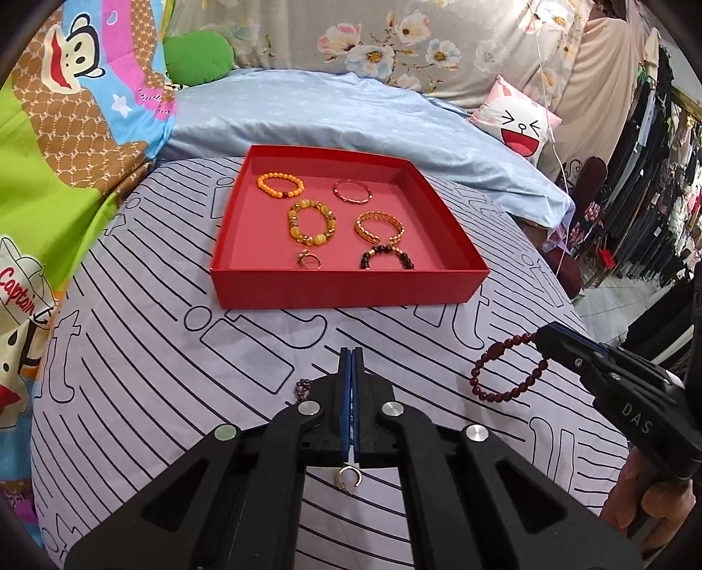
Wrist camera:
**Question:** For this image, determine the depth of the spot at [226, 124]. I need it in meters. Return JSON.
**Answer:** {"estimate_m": 0.406}

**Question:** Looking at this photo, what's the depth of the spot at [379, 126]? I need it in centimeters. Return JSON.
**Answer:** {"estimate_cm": 53.3}

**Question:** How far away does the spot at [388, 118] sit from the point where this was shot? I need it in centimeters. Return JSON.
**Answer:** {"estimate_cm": 61.1}

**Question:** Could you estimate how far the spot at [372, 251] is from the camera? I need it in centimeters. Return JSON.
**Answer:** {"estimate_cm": 28.1}

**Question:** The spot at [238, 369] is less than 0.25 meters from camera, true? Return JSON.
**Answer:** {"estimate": true}

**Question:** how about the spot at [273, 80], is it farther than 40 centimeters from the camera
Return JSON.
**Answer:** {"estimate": true}

